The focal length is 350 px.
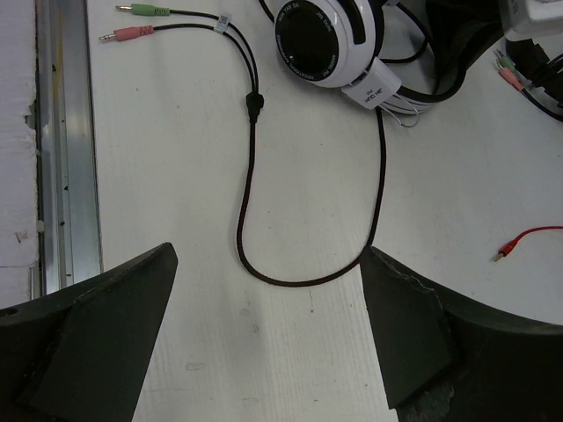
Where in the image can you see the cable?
[248, 176]

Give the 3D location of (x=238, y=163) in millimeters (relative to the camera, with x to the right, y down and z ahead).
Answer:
(-38, -47, 303)

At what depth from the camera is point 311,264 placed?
0.291 m

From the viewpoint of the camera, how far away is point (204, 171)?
29.4 centimetres

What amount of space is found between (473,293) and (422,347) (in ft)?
0.900

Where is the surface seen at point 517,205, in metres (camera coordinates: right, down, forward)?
(0.247, -0.011, 0.357)

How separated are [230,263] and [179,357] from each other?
7.8 centimetres

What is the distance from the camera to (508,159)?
372 millimetres

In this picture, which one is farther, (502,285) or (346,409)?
(502,285)

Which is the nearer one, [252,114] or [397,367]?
[397,367]

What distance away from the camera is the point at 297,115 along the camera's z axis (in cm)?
32.9

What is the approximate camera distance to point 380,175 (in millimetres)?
329

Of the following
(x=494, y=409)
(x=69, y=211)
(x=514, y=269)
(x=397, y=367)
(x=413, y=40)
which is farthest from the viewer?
(x=413, y=40)

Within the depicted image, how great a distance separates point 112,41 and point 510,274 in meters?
0.434

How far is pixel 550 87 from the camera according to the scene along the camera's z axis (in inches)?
15.10

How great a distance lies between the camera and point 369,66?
11.38 inches

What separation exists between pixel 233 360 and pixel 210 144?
179 mm

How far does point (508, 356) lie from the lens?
53mm
